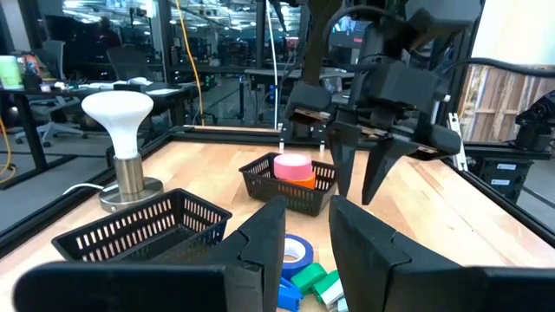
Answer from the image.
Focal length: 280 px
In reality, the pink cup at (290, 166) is 6 cm wide.
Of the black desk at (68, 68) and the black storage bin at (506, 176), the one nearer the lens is the black storage bin.
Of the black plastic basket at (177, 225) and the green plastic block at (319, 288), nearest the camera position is the green plastic block.
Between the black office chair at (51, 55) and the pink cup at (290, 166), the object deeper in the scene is the black office chair.
